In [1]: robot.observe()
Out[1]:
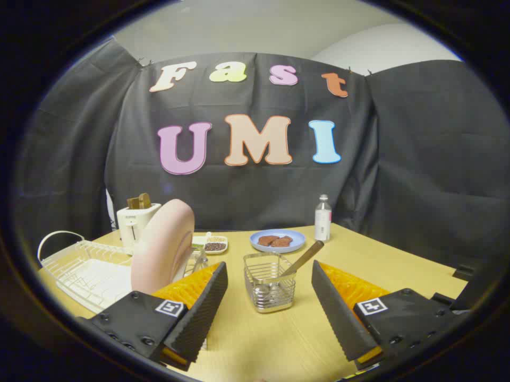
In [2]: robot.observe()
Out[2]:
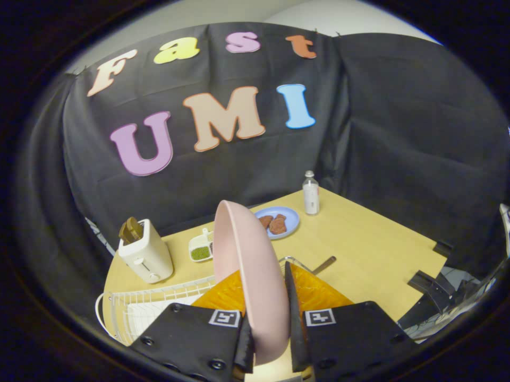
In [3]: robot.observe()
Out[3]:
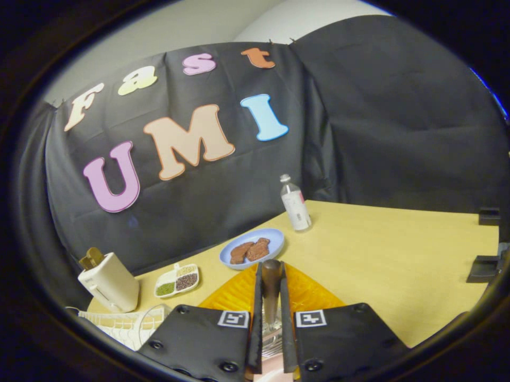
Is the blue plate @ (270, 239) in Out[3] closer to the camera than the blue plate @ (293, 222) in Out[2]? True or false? True
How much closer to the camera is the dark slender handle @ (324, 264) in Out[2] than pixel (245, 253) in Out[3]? 20.8 cm
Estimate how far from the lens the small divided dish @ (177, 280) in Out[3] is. ~41.1 cm
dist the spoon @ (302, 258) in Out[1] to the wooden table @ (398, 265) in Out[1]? ~35.1 cm
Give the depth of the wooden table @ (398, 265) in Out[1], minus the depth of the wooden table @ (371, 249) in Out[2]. -9.8 cm
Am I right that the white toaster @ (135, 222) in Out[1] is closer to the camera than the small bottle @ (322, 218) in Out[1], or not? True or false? True
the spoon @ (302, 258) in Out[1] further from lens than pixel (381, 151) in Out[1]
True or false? False
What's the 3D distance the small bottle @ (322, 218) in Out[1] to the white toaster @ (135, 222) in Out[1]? ~64.2 cm
